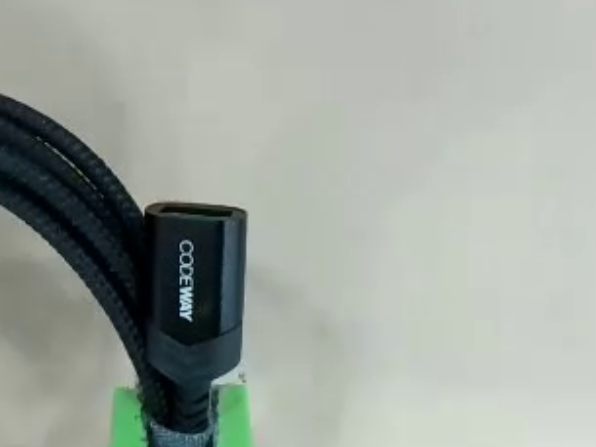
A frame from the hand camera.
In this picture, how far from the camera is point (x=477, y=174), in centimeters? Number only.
19.3
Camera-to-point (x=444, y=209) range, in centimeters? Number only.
19.5
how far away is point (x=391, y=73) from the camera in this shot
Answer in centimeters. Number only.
18.2
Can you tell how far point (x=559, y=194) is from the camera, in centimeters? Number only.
19.9
